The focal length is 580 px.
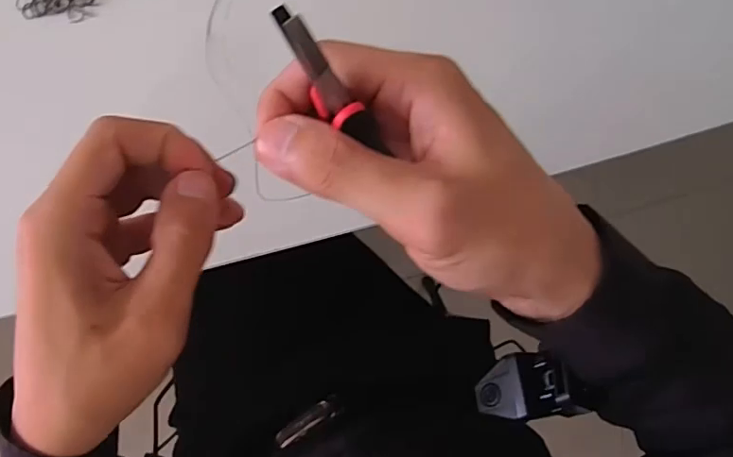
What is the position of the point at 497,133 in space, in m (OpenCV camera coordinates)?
(0.045, -0.032, 0.192)

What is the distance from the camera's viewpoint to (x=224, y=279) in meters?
0.49

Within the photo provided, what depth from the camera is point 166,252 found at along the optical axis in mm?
184

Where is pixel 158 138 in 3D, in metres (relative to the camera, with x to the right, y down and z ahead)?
(-0.074, -0.033, 0.197)

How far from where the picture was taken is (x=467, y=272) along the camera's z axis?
0.19 metres

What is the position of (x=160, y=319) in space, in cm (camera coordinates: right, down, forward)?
(-6.7, 3.1, 18.2)

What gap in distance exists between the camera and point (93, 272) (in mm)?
179

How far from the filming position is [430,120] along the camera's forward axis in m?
0.19

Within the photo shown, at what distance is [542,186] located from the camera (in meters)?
0.19

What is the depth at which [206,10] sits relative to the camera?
34.4 cm

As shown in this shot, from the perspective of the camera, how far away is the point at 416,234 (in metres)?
0.18

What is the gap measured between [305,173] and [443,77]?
0.189ft

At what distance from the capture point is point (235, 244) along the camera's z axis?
345 mm
